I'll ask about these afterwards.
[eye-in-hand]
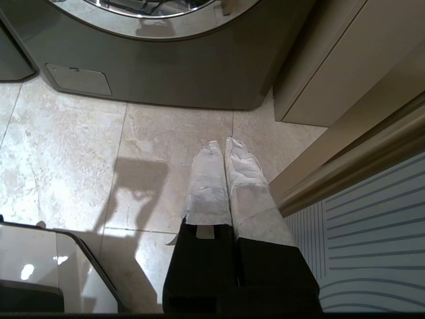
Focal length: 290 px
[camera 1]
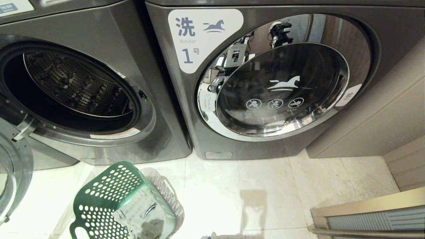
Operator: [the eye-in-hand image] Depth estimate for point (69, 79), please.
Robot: 77.6cm
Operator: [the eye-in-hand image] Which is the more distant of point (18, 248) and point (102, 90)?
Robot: point (102, 90)
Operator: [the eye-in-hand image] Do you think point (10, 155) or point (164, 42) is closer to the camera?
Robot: point (164, 42)
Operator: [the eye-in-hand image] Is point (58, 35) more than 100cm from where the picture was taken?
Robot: no
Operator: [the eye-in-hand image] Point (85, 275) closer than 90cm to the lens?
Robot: yes
